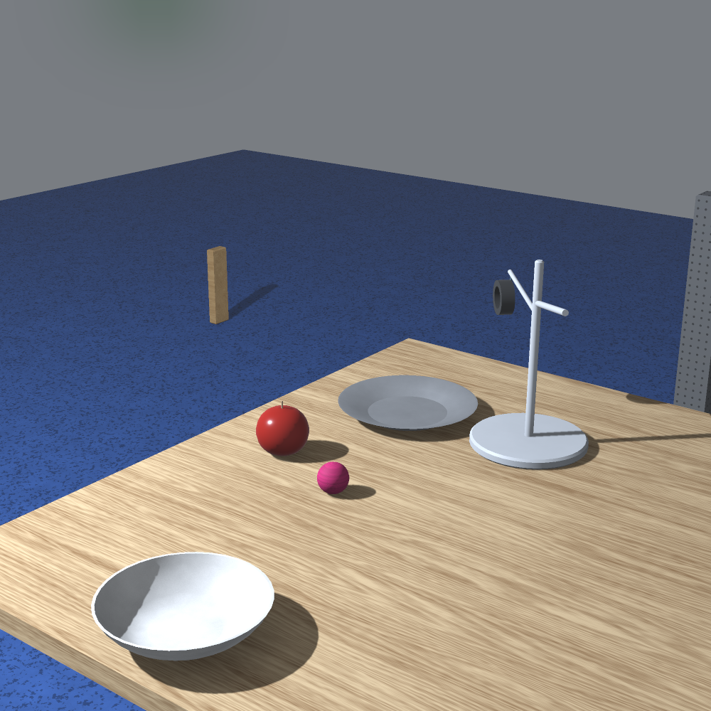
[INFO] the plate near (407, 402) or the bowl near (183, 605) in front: the bowl
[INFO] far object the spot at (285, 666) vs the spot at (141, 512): the spot at (141, 512)
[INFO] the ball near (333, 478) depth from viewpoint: 5 ft
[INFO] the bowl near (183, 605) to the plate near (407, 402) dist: 2 ft
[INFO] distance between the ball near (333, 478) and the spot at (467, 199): 17 ft
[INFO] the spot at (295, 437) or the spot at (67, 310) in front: the spot at (295, 437)
